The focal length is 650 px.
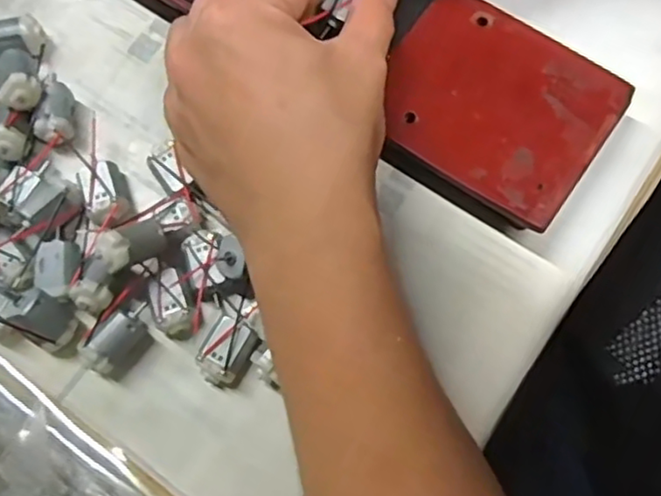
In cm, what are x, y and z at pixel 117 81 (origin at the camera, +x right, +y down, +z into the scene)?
(-10.9, -8.5, 32.9)

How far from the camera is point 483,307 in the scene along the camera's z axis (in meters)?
0.295

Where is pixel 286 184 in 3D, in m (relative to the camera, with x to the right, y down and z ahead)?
(-0.015, -0.022, 0.222)

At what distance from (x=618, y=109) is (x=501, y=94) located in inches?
2.01

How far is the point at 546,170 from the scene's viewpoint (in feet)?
0.934

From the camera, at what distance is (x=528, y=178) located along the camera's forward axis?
28.3 cm

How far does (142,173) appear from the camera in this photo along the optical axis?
0.314 meters

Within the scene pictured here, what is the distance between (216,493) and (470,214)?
168 millimetres

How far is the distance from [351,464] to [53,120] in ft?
0.688

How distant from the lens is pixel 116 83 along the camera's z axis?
0.328 meters

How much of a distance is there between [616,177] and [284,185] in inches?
6.86

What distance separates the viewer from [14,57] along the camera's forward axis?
0.992 ft

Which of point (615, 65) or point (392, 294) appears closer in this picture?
point (392, 294)

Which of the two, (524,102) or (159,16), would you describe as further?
(159,16)

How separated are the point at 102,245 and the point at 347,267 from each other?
0.360 feet

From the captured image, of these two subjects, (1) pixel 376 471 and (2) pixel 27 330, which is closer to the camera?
(1) pixel 376 471

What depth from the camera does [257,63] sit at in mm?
225

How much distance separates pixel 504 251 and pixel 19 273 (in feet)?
0.718

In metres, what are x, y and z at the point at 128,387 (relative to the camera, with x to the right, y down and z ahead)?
(-0.090, 0.062, 0.287)

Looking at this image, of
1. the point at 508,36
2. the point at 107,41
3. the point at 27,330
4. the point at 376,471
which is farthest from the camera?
the point at 107,41

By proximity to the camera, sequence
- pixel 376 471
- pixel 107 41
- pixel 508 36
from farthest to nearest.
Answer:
pixel 107 41
pixel 508 36
pixel 376 471

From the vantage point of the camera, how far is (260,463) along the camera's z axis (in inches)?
11.02

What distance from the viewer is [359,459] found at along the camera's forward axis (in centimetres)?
21.5
